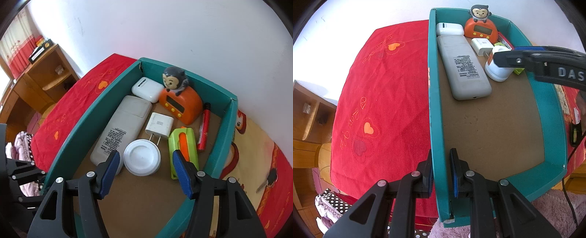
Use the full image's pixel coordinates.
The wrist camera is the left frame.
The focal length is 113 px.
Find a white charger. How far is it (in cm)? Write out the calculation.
Location: (159, 126)
Edge pixels: (146, 124), (170, 131)
Span in the image = sqrt((170 - 146)**2 + (131 - 124)**2) = 25 px
True span ~ 3.6 cm
Depth = focal length * true span / span in the image = 113 * 3.6 / 25 = 16.3 cm
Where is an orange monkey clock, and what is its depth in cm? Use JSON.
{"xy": [181, 104], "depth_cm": 15.2}
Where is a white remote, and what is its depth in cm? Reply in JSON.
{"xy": [125, 126], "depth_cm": 17.0}
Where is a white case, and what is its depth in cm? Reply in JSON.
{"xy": [146, 89], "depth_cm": 19.1}
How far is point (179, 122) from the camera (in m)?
0.181
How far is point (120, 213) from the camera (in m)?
0.127
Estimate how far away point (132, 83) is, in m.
0.197
